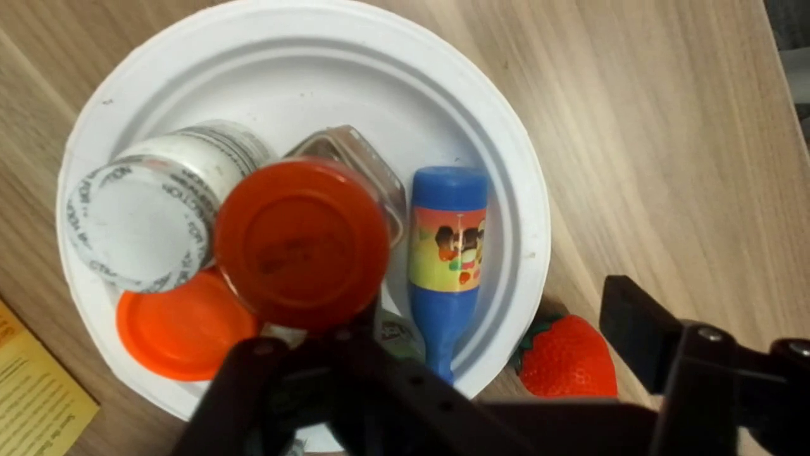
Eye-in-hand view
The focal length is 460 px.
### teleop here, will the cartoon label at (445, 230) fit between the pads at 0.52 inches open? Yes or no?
no

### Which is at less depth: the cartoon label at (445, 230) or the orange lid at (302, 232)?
the orange lid

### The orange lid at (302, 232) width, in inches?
1.8 inches

